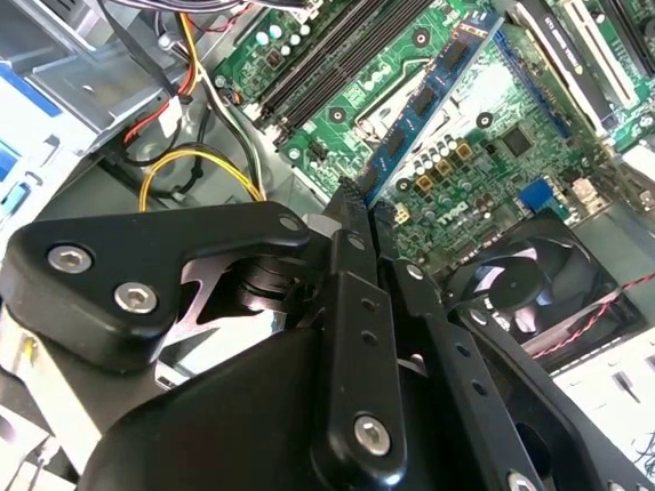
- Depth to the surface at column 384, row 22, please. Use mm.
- 288 mm
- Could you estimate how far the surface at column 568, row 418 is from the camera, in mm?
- 89 mm
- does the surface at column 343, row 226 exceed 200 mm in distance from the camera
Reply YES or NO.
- NO
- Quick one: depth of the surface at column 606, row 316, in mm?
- 238 mm
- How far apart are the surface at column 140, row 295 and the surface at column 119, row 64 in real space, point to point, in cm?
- 20.0 cm
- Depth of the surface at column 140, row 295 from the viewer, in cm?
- 7.5 cm
